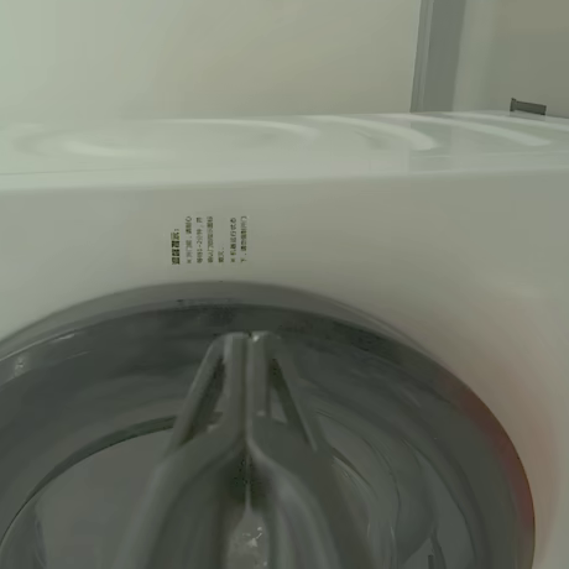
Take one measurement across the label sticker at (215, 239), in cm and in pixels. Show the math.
Physical size ≈ 4.9 cm
Opposite edges: (168, 239), (249, 239)
Size in the image = 249 − 168 = 81 px
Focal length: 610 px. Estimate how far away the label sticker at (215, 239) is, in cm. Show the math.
Distance from the camera = focal length × physical size ÷ size in the image = 610 × 4.9 ÷ 81 = 36.9 cm
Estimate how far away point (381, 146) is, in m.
0.491
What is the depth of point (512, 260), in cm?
41.0
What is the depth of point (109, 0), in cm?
83.4
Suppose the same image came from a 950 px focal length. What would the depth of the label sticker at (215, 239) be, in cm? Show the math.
Distance from the camera = focal length × physical size ÷ size in the image = 950 × 4.9 ÷ 81 = 57.5 cm
